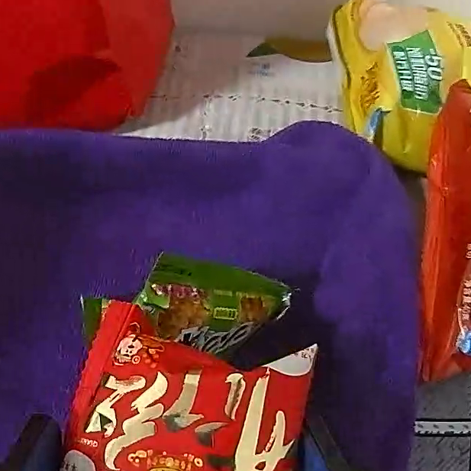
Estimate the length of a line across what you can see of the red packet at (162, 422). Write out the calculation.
Real size ≈ 5.1 cm
Edge pixels: (73, 402), (295, 454)
Apparent size = √((295 − 73)² + (454 − 402)²) = 228 px
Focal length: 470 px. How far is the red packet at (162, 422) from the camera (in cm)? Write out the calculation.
Depth = focal length × real size / apparent size = 470 × 5.1 / 228 = 10.5 cm
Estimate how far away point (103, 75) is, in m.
0.203
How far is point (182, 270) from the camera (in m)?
0.139
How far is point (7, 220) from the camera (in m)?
0.224
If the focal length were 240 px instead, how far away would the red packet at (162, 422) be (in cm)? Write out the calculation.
Depth = focal length × real size / apparent size = 240 × 5.1 / 228 = 5.4 cm
